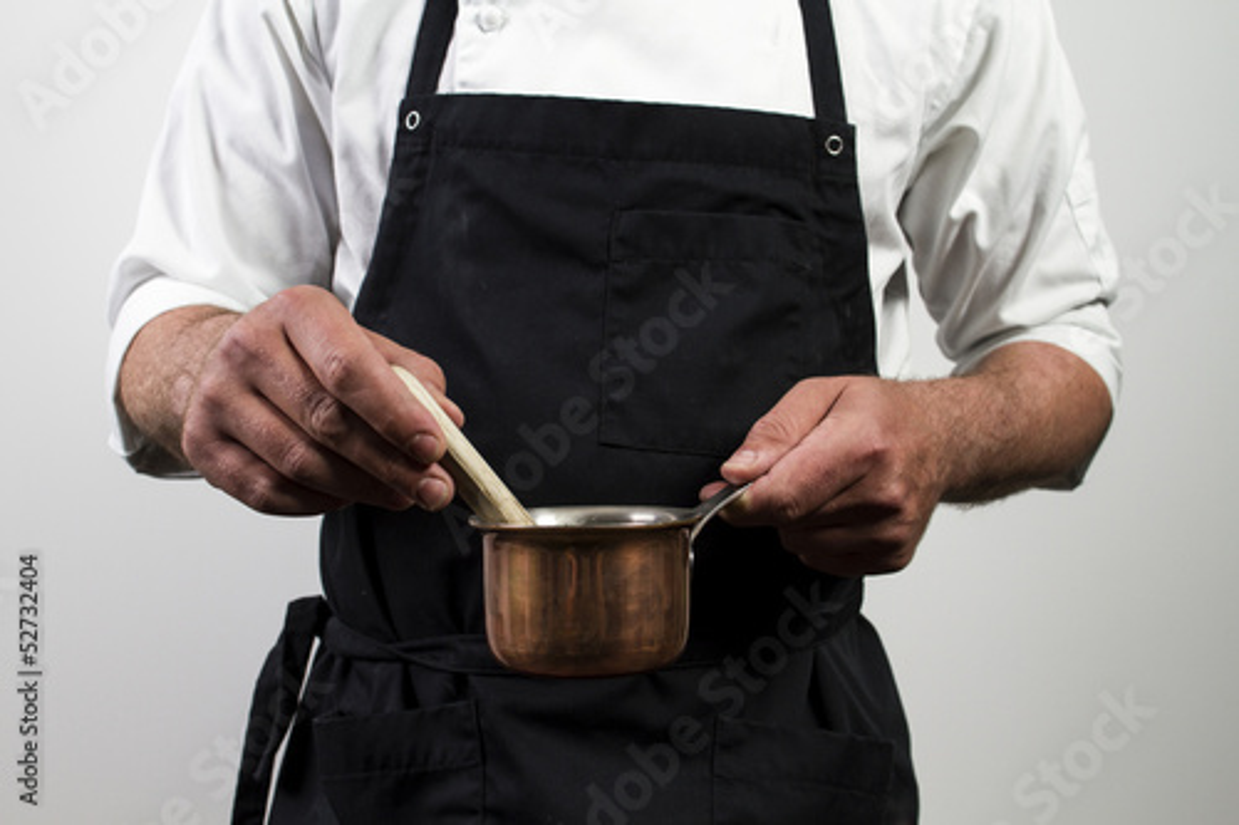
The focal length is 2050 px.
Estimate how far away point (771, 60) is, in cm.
131.5
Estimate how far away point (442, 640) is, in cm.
126.8
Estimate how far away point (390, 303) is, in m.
1.29
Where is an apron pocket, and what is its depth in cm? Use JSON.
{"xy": [700, 328], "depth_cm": 127.0}
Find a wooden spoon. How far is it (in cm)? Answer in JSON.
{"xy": [469, 467], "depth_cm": 110.1}
